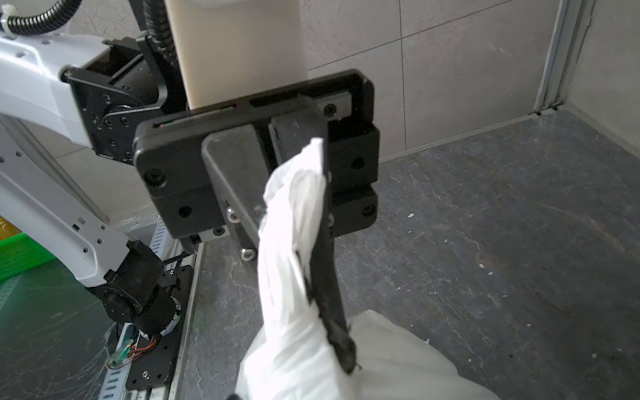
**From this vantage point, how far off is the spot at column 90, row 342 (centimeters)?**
49.0 cm

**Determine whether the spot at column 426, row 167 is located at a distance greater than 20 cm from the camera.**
Yes

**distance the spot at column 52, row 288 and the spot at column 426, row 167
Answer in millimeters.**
773 mm

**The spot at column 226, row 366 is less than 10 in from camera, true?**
No

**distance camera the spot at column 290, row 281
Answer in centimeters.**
8.1 cm

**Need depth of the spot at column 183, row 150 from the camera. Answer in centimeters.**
11.3 cm

